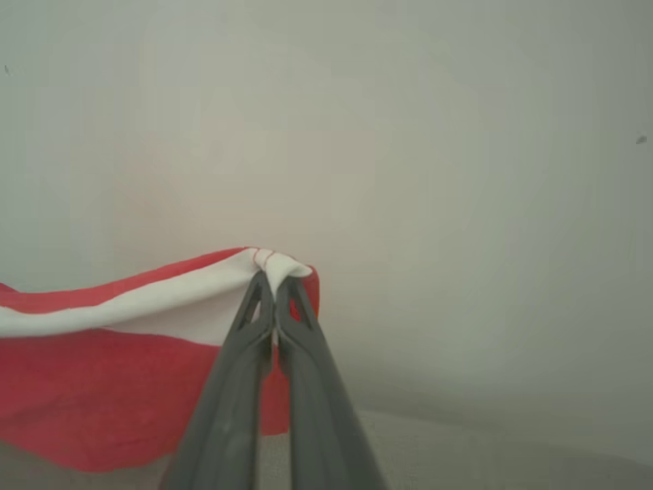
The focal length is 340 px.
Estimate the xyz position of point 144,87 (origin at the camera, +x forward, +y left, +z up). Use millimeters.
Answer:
(307, 172, 150)

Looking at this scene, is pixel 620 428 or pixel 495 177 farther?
pixel 620 428

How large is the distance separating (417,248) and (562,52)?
167mm

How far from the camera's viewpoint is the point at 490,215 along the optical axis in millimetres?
289

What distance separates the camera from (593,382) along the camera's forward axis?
0.320 metres

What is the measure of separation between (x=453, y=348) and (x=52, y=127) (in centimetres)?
49.0

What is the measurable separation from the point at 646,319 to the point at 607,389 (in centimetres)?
7.8

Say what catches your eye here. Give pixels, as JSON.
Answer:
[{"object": "garment", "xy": [22, 354]}]

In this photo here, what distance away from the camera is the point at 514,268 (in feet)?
0.982

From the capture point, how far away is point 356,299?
0.341 metres

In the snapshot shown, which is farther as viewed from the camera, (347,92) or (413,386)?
(413,386)

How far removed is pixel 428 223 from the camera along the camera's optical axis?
0.301m

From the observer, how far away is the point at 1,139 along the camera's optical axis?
36.6 cm

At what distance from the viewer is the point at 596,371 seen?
31.6cm

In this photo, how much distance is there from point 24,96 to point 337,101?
0.351 m

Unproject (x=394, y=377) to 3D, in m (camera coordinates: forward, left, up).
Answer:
(0.365, -0.075, -0.145)

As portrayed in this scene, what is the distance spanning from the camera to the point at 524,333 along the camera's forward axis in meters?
0.318
